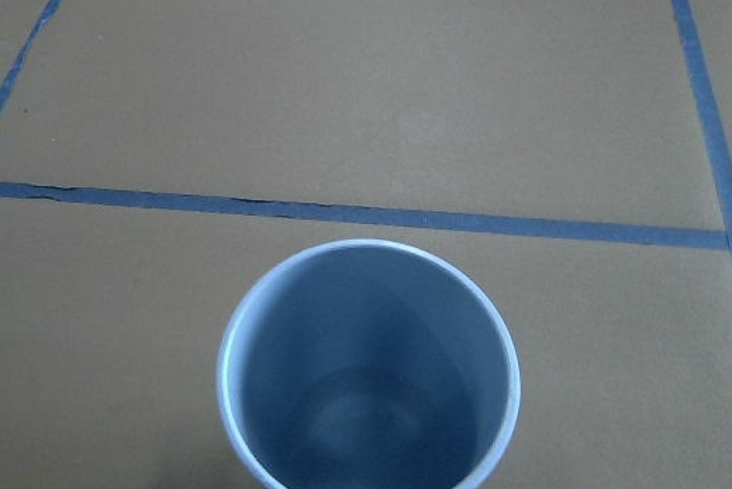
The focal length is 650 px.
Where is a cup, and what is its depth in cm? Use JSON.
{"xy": [366, 376], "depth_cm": 25.6}
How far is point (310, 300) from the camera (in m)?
0.209
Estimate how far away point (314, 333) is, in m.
0.225
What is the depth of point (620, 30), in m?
0.380
